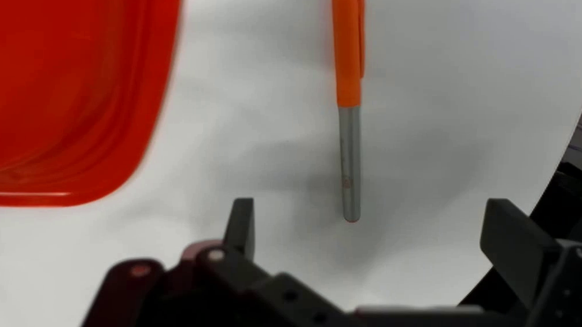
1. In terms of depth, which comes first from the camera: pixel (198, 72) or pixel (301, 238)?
pixel (198, 72)
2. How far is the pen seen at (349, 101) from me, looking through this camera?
225 millimeters
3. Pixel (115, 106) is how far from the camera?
210 millimeters
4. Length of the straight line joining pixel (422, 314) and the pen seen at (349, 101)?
146 millimeters
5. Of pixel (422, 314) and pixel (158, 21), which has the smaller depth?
pixel (422, 314)
